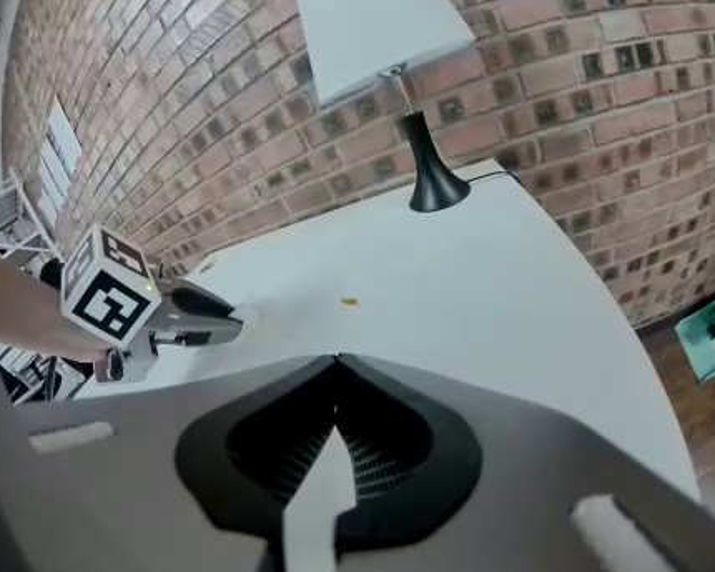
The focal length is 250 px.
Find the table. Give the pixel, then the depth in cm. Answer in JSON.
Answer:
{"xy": [468, 276], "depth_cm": 22.6}

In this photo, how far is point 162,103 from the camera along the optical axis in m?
0.414

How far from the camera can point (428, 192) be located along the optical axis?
1.117ft

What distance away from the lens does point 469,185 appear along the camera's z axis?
344mm

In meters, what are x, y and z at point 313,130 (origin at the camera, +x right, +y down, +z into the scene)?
(-0.085, -0.304, 0.425)

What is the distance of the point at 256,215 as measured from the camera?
23.39 inches

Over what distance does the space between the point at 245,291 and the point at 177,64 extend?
55.5 cm

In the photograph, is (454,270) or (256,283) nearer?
(454,270)

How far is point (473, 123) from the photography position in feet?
1.197

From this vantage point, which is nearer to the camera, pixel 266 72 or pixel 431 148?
pixel 431 148

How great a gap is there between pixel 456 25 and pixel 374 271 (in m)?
0.285

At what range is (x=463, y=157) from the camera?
1.341 ft

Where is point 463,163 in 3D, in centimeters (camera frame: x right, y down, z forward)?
(20.3, -22.1, 41.7)

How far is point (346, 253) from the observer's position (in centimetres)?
35.9

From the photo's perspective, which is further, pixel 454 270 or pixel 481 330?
pixel 454 270

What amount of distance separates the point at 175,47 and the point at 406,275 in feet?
2.260

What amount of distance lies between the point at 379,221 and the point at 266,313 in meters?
0.220

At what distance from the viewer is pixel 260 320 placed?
31.5 centimetres
